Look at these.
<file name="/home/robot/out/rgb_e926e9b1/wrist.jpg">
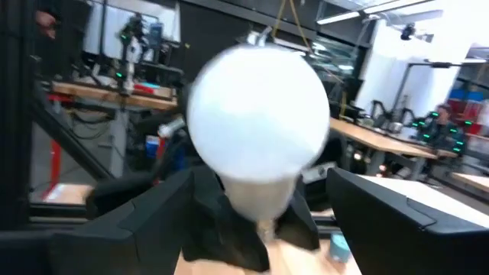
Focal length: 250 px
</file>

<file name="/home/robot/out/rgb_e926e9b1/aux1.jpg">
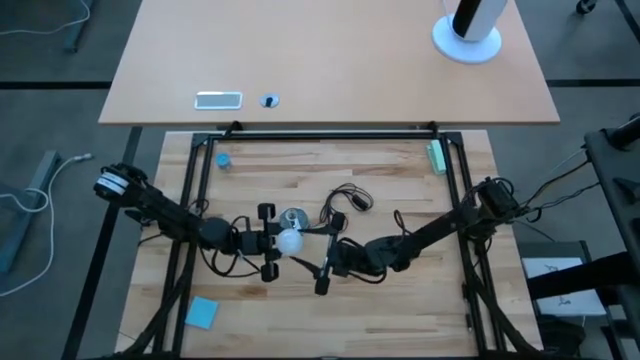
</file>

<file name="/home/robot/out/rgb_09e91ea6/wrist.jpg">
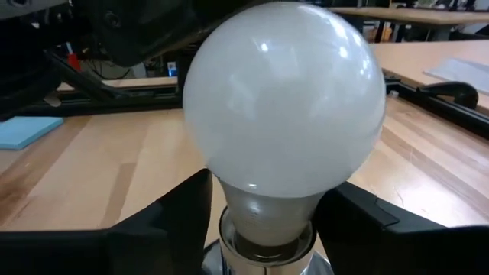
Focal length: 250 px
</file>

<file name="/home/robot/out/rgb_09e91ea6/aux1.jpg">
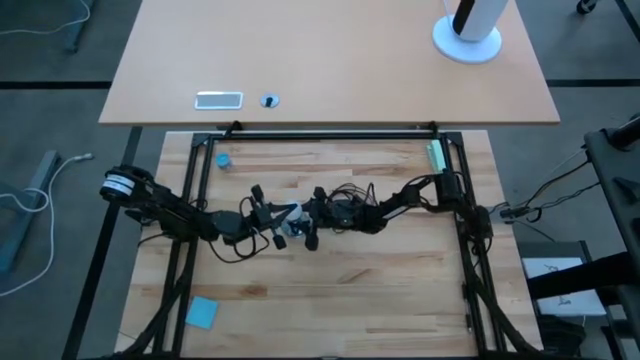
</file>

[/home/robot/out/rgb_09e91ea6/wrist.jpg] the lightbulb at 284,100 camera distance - 5.3 centimetres
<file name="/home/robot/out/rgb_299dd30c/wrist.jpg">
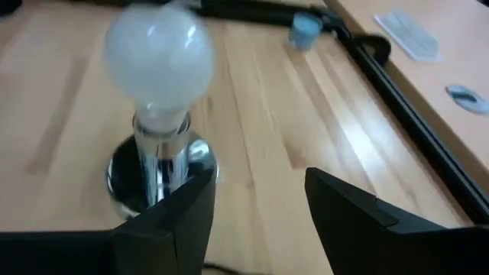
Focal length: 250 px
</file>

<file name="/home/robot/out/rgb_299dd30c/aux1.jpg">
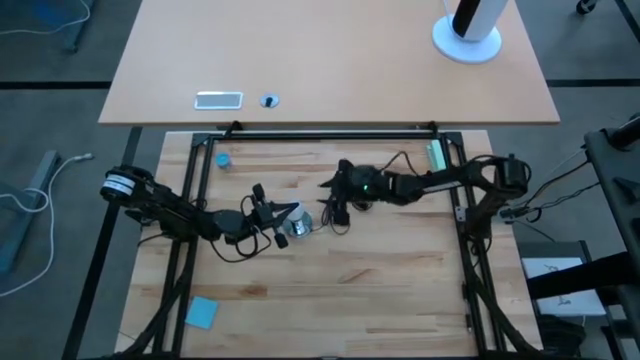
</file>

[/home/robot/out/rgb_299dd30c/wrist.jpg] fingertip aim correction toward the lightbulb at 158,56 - 5.2 centimetres to the left, 4.9 centimetres up
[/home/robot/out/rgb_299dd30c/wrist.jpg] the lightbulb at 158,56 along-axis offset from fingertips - 3.0 centimetres
